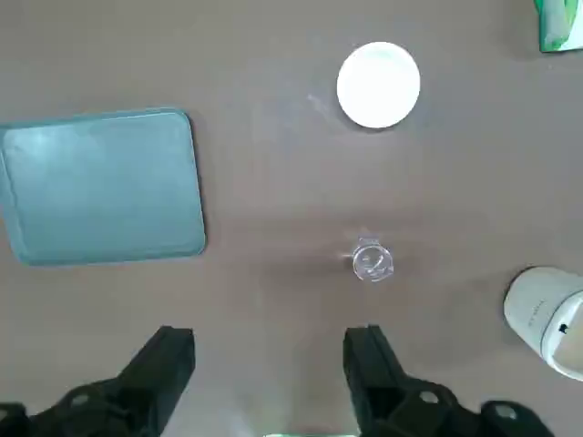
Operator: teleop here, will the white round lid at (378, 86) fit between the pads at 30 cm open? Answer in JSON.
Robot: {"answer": true}
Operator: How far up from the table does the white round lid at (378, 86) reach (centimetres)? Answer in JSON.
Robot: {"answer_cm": 3.9}
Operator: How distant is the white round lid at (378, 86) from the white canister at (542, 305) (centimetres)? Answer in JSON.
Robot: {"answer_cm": 40.7}
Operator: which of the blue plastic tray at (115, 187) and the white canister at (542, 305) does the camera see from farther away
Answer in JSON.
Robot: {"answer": "blue plastic tray"}
